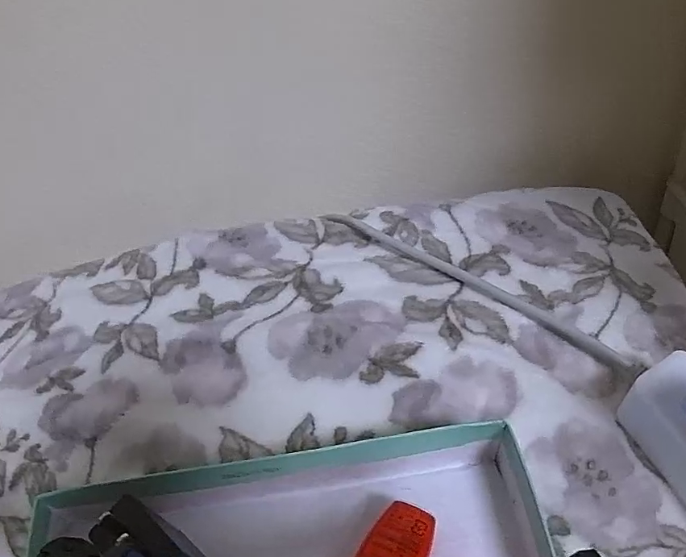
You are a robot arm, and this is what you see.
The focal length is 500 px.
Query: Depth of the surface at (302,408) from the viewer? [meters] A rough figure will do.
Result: I'd estimate 0.25 meters.
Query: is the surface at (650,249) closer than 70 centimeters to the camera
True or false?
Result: True.
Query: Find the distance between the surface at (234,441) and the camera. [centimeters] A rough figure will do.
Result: About 24 centimeters.
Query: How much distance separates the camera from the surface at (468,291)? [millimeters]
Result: Estimated at 301 millimeters.
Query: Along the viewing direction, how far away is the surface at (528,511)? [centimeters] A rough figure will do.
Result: Roughly 17 centimeters.
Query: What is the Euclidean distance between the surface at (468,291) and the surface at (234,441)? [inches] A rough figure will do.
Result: Best guess: 7 inches.
